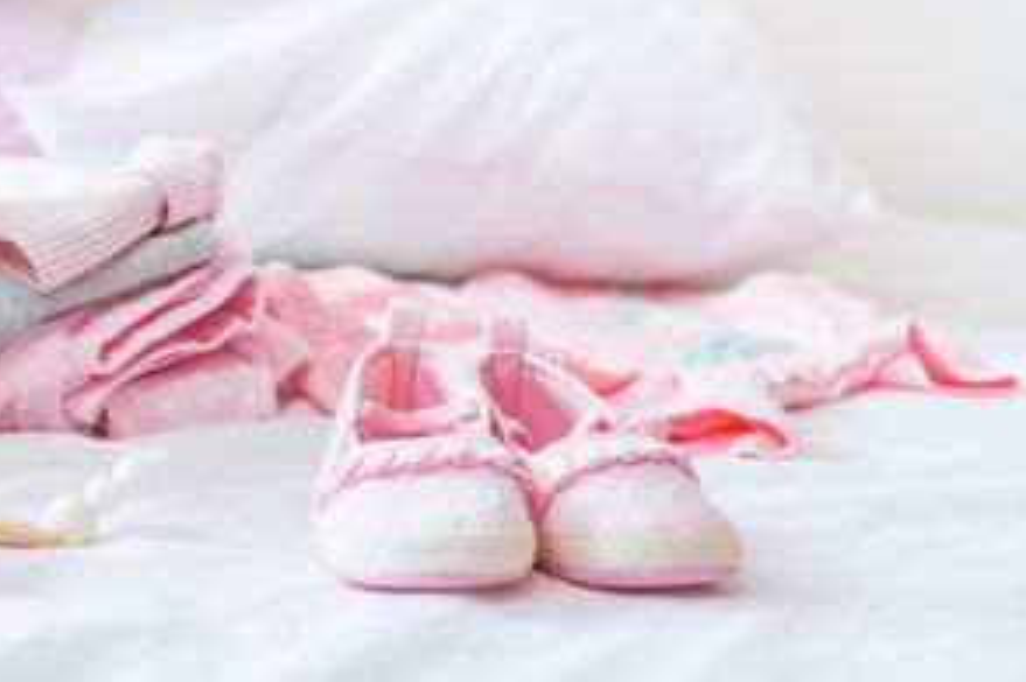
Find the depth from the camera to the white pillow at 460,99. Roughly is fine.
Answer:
5 ft
